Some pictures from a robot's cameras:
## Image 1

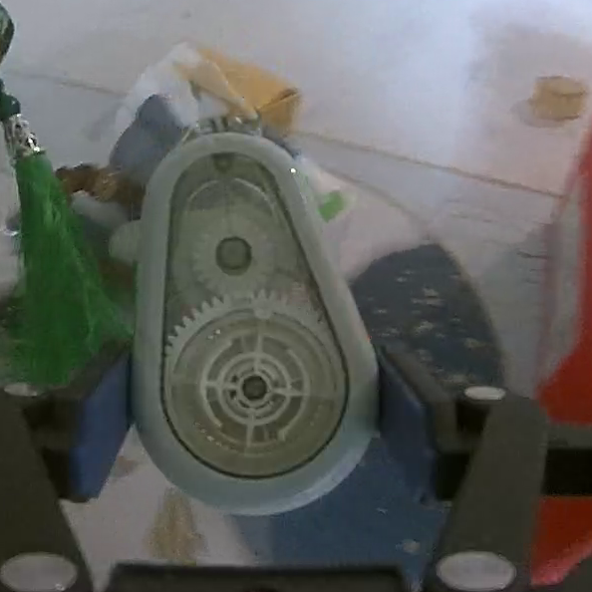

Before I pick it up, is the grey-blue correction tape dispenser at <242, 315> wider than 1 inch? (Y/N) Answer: Y.
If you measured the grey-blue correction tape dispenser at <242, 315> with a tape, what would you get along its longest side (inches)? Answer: 2.8 inches.
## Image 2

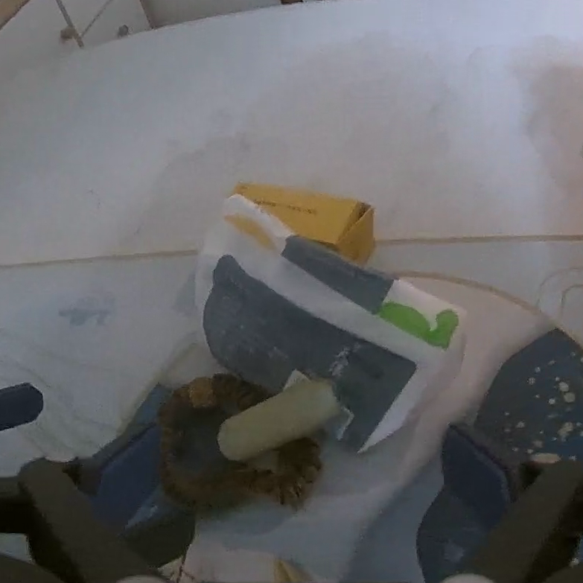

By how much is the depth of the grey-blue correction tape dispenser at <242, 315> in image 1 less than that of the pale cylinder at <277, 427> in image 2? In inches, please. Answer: 2.9 inches.
